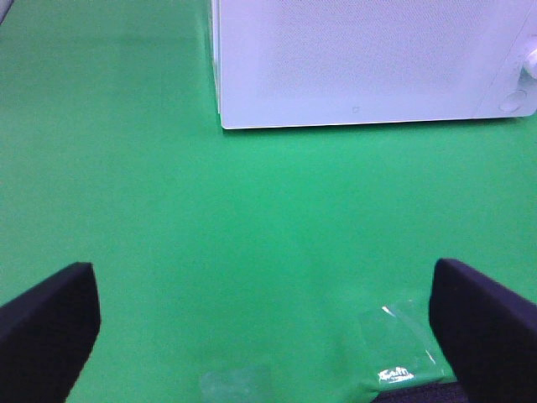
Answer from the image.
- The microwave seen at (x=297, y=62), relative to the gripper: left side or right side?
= right
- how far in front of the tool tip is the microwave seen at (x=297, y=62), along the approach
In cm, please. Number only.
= 35.0
